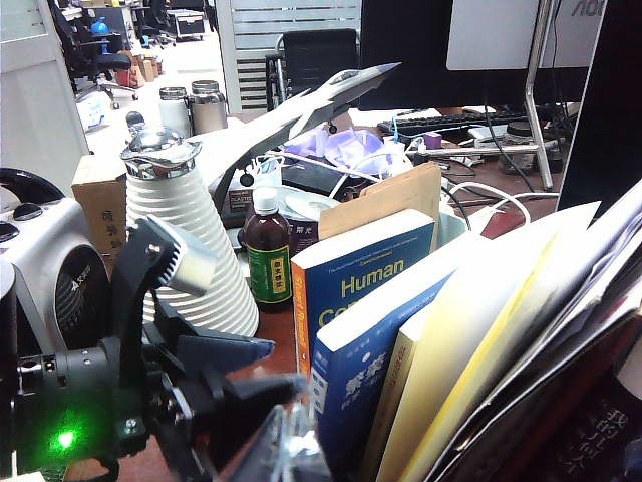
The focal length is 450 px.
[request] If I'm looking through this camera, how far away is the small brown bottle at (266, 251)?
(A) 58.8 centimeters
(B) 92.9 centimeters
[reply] A
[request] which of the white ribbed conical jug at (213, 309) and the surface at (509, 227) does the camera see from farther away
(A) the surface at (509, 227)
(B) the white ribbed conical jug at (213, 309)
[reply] A
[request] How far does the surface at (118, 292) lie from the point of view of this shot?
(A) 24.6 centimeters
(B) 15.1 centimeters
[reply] A
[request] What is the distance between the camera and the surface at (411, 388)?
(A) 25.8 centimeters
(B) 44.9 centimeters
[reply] A
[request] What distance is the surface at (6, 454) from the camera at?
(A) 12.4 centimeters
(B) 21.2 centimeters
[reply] B
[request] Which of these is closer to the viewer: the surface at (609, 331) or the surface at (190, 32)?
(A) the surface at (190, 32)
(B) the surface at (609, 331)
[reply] B
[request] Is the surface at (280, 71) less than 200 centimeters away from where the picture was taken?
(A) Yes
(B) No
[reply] B
